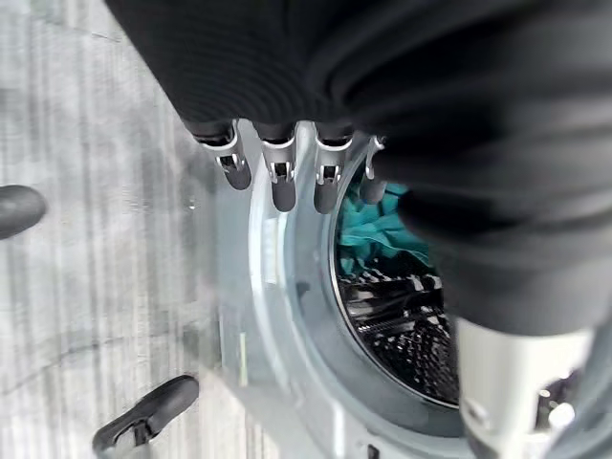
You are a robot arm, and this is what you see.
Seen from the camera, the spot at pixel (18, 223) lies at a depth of 44 cm.
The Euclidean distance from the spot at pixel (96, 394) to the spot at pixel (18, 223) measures 30 cm.
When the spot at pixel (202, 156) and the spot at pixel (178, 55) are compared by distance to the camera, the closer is the spot at pixel (178, 55).
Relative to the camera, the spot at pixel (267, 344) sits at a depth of 43 cm.
